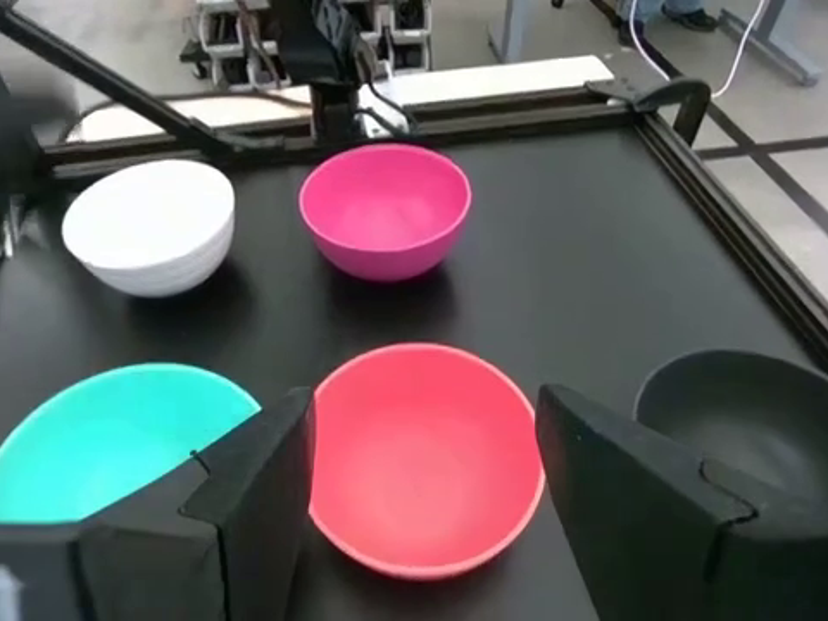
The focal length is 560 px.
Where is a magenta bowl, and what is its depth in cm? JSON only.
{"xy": [387, 197], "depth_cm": 54.3}
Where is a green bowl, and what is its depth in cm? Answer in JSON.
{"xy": [114, 432], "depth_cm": 33.9}
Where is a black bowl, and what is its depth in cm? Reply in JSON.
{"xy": [739, 404], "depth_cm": 36.6}
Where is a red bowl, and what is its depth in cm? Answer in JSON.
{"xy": [428, 483], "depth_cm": 36.5}
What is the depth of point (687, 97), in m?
0.658
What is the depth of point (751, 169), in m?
1.966
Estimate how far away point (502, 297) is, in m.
0.496
